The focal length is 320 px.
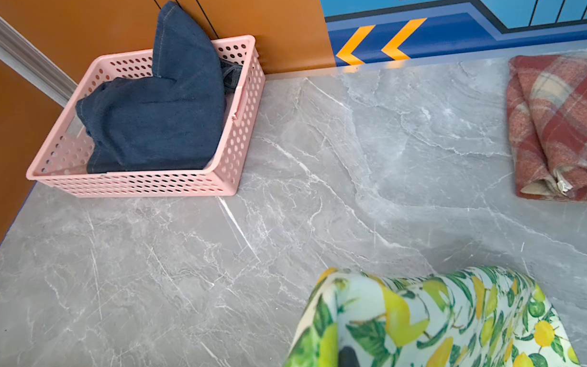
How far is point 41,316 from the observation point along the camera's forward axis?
0.530m

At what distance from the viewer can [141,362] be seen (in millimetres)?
441

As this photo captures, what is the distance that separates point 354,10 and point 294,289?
409 millimetres

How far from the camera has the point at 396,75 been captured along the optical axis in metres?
0.523

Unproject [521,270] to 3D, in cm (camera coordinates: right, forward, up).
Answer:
(25.9, 33.4, -9.3)

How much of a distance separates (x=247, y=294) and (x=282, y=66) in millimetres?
401

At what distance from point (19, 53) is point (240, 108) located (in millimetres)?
508

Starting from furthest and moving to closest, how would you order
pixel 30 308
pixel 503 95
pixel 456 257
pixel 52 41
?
1. pixel 52 41
2. pixel 30 308
3. pixel 503 95
4. pixel 456 257

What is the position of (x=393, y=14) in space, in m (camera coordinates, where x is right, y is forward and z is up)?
(0.162, 0.496, 0.254)

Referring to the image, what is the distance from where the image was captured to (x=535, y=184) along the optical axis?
354mm

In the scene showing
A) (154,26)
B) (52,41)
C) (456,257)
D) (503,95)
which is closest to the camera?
(456,257)

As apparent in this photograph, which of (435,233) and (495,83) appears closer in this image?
(435,233)

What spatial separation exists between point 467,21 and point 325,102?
0.257 metres

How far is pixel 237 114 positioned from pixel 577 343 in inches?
18.95

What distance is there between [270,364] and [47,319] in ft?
1.169

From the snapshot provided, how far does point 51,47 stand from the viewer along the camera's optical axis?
71.3 centimetres

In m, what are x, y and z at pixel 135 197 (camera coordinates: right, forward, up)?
(-0.259, 0.580, -0.021)

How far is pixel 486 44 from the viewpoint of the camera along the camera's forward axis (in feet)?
1.650

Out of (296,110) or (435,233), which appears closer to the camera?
(435,233)

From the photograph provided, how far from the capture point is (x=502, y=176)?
1.272 ft

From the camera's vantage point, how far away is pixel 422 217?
0.400m

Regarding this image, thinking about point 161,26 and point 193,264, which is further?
point 161,26

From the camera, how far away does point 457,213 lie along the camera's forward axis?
1.266 ft
